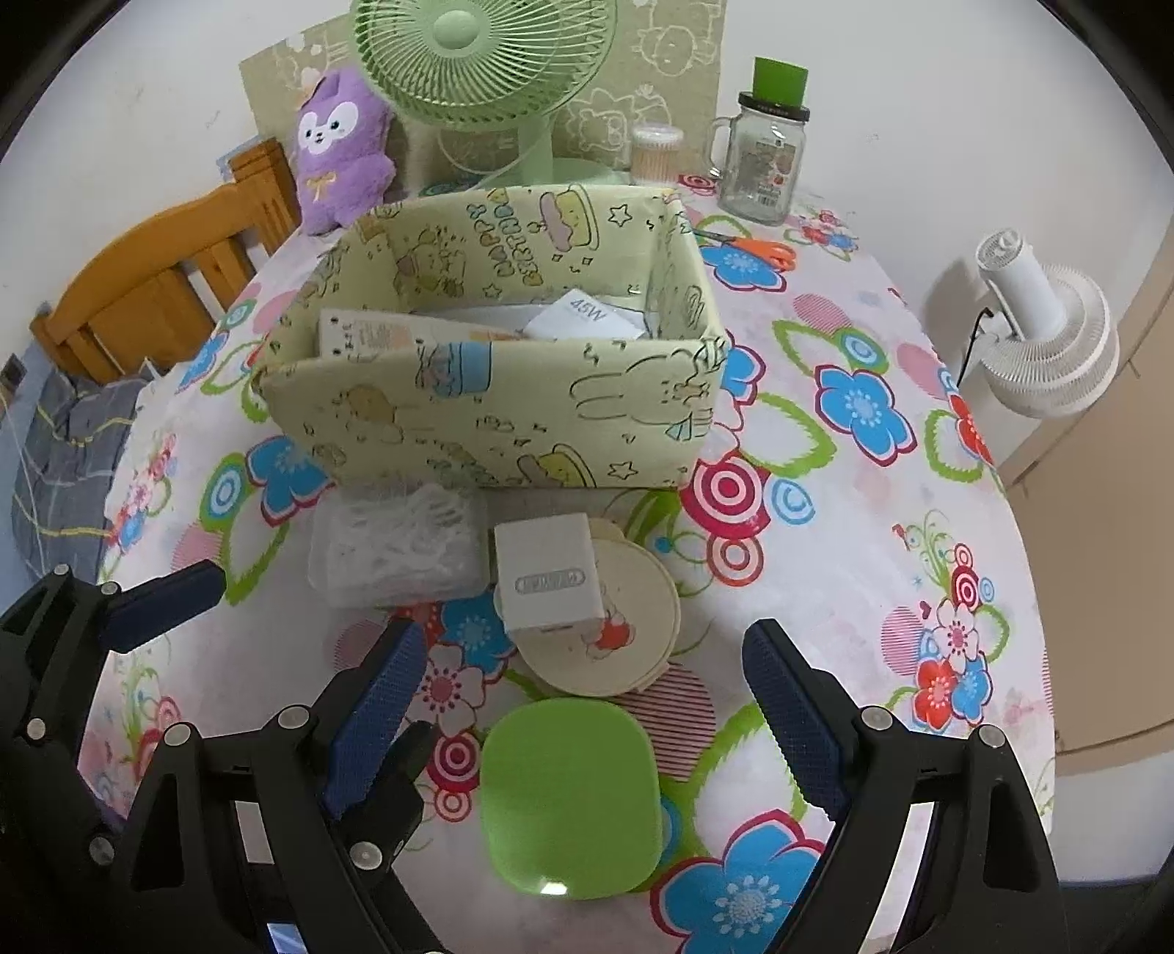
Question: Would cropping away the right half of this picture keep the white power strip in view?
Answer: yes

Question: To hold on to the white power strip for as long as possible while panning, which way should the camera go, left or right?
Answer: left

